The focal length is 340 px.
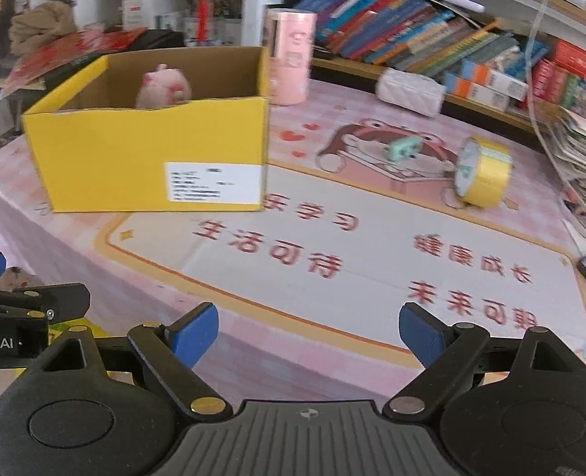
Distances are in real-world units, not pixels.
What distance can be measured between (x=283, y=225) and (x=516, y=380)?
0.272 m

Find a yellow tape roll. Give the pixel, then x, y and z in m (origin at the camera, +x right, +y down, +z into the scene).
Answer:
(482, 175), at (0.203, -0.066, 0.317)

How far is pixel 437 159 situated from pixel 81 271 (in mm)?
469

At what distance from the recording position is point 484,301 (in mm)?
265

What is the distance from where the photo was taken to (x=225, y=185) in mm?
303

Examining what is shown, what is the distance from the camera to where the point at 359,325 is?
24.4cm

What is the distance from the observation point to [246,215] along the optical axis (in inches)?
12.78

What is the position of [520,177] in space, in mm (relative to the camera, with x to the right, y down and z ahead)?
(363, -96, 448)

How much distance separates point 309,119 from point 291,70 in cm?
9.0

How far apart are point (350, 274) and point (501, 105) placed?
1.858ft

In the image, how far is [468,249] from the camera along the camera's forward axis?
1.031 feet

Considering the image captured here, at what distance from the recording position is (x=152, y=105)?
13.79 inches

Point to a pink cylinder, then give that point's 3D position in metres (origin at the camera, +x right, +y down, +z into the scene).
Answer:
[291,57], at (-0.005, -0.282, 0.478)

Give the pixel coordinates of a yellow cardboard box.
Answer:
(152, 157)

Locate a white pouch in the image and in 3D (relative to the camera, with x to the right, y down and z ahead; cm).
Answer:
(410, 91), at (21.0, -26.3, 54.3)

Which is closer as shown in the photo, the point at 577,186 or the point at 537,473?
the point at 537,473

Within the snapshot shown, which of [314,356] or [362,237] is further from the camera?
[362,237]

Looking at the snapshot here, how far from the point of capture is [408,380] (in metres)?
0.212

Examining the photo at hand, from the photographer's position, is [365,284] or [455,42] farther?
[455,42]

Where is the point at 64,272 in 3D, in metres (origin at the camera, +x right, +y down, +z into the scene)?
(-0.252, 0.039, 0.310)

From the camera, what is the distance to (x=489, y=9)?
0.545 meters

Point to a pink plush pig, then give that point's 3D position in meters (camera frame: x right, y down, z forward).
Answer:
(163, 85), at (-0.151, -0.174, 0.342)

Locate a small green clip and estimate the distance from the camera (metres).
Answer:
[403, 149], 0.423 metres
